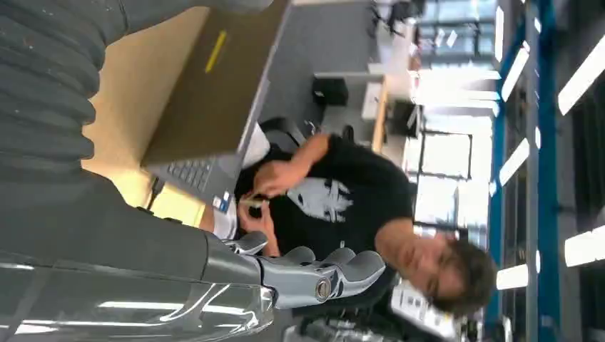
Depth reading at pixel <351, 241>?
The camera is 0.842 m from pixel <351, 241>.
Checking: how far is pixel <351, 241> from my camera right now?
Somewhere near 0.841 m.
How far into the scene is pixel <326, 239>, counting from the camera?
It's about 0.854 m away.
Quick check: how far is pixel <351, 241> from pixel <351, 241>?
Best guess: 0.002 m.
